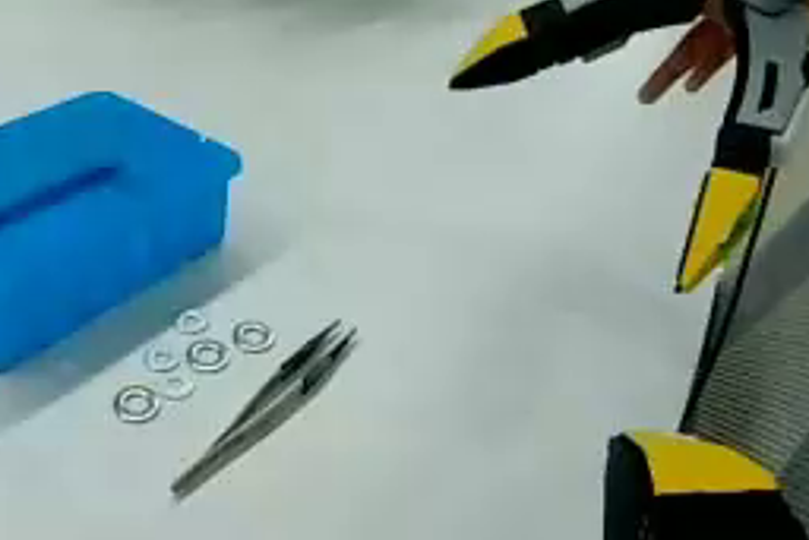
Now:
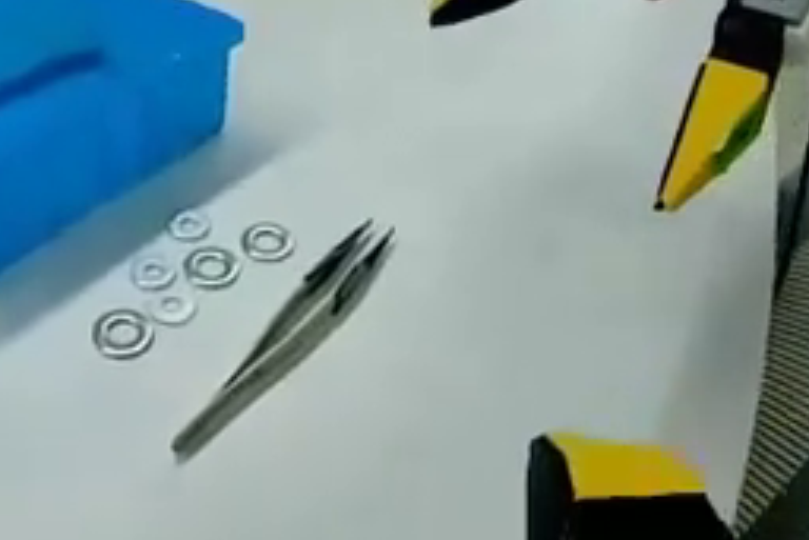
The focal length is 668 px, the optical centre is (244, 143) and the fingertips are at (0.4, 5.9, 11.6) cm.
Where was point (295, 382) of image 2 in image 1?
[269, 446]
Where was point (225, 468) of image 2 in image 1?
[214, 512]
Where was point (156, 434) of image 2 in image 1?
[158, 480]
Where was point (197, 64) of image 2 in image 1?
[202, 191]
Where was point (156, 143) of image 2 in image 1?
[165, 253]
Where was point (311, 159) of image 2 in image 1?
[293, 266]
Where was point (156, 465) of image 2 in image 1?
[157, 506]
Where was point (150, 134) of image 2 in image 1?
[160, 245]
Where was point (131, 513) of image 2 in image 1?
[137, 539]
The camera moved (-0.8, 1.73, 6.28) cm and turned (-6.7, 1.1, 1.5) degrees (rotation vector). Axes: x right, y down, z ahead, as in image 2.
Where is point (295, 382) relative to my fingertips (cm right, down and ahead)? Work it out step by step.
Match in image 1: (269, 446)
Lens distortion: large, but it mostly cancels out here
Without the rotation = (269, 446) rotated by (6.7, -1.1, -1.5) degrees = (262, 355)
Disparity in x = 262 − 295 = -33 px
Pixels from centre = 262 − 244 = 18 px
Depth = (focal length × move right − pixels from centre × move ahead) / disparity = (668 × (-0.8) − 18 × 6.28) / (-33) = (-534.4 − 113.04) / (-33) = -647.44 / (-33) = 19.6 cm
Right of the camera ≈ 1.6 cm
Down from the camera ≈ 7.4 cm
From the fingertips = (right, down, depth) − fingertips = (1.6, 7.4, 19.6) − (0.4, 5.9, 11.6) = (1.2, 1.5, 8.0) cm
Is that point where the fingertips would close? no
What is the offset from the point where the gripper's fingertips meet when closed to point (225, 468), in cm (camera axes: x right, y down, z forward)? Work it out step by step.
Match in image 1: (214, 512)
Lens distortion: too large to triangulate
Depth ≈ 17.3 cm
Right of the camera ≈ -0.5 cm
Down from the camera ≈ 9.2 cm
From the fingertips = (right, down, depth) − fingertips = (-0.5, 9.2, 17.3) − (0.4, 5.9, 11.6) = (-0.9, 3.3, 5.7) cm
Is that point where the fingertips would close? no
